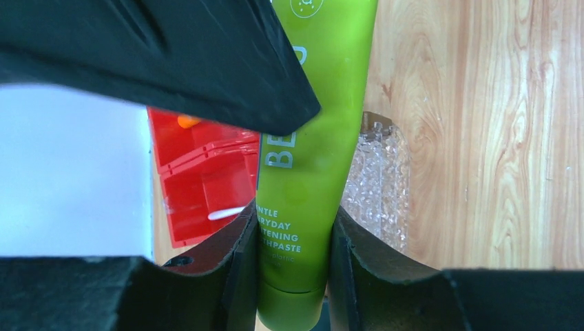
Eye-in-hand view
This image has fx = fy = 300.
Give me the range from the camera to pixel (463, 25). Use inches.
12 inches.
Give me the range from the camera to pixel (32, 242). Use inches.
20 inches.
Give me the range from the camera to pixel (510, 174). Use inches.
11 inches.
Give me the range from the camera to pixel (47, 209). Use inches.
20 inches.
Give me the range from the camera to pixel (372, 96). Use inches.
14 inches.
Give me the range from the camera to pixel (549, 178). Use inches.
11 inches.
